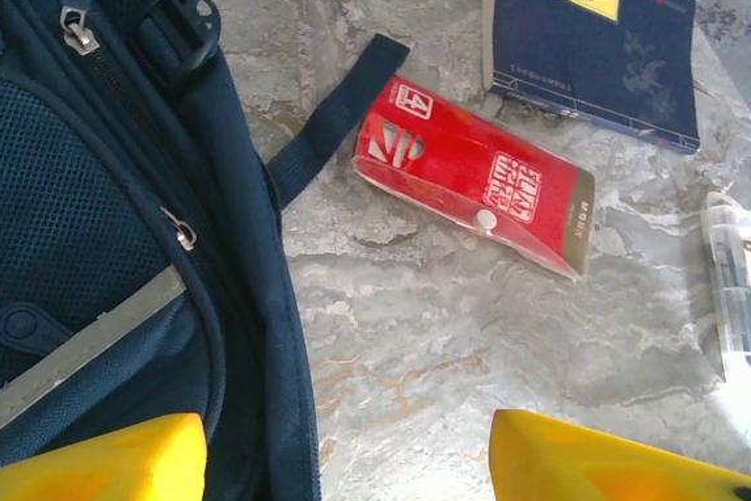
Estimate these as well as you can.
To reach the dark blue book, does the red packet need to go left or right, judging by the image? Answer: right
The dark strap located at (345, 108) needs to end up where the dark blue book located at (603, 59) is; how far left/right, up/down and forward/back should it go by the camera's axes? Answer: 18.8 cm to the right, 5.9 cm up and 8.5 cm forward
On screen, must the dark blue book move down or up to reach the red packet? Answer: down
